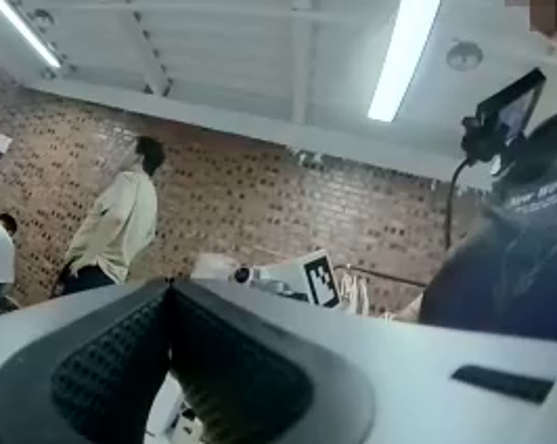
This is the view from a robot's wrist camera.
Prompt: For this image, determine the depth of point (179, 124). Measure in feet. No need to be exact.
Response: Approximately 9 feet.

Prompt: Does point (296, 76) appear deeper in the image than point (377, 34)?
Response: Yes.

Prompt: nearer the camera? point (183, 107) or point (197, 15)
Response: Point (197, 15).

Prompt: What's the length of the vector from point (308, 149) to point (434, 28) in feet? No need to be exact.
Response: Approximately 4 feet.

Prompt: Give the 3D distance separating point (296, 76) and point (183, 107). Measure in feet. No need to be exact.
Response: Approximately 4 feet.

